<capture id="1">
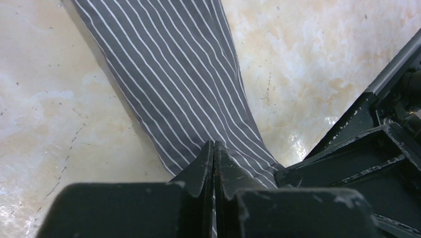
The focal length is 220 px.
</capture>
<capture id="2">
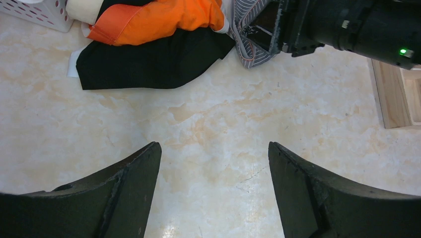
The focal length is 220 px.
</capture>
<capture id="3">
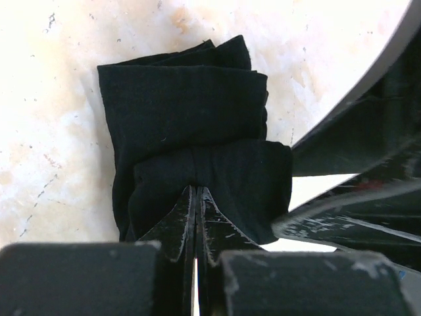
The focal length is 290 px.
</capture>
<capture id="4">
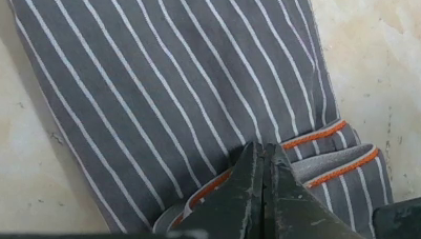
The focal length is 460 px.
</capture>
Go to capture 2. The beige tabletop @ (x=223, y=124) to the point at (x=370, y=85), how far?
About 34 cm apart.
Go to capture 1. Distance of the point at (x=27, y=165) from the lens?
Approximately 12 cm.
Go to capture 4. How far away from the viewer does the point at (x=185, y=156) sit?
It's about 15 cm away.
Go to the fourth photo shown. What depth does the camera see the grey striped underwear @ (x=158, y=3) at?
It's roughly 15 cm from the lens.
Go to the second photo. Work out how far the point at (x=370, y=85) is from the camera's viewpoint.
Roughly 45 cm from the viewpoint.
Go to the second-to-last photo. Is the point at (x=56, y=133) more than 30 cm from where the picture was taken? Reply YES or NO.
NO
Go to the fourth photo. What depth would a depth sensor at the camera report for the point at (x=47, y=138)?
It's 14 cm away.
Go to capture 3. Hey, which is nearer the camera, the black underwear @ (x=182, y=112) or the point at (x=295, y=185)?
The black underwear @ (x=182, y=112) is nearer.
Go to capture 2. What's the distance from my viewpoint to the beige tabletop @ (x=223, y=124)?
That's 36 cm.
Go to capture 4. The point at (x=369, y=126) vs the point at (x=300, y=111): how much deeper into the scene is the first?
Approximately 3 cm.
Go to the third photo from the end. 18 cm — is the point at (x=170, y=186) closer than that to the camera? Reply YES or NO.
NO
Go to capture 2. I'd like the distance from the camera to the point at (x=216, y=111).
It's about 37 cm away.
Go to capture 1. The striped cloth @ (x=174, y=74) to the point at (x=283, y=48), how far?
Looks like 12 cm.
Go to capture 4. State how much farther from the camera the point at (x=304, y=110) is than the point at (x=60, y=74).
That's about 2 cm.
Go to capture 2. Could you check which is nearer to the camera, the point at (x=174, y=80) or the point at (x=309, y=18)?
the point at (x=309, y=18)
